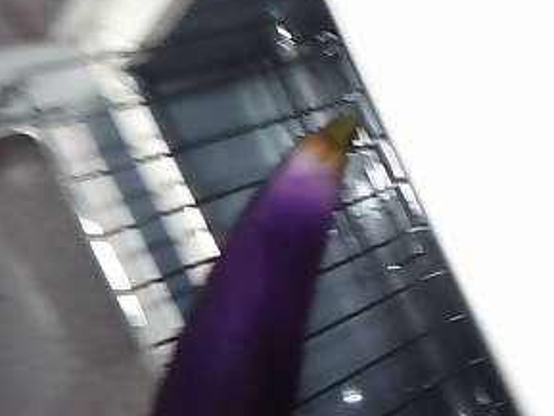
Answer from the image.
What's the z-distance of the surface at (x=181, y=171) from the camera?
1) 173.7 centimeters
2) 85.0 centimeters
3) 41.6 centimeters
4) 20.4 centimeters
3
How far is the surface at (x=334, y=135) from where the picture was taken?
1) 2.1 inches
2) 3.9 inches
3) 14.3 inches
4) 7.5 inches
3
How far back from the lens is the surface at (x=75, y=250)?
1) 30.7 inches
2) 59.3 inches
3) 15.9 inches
3
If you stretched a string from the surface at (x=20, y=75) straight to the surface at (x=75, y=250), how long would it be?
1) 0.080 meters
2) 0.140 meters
1
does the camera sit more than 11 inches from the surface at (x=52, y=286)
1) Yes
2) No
1
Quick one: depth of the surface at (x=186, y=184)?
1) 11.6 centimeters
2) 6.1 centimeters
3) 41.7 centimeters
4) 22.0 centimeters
3
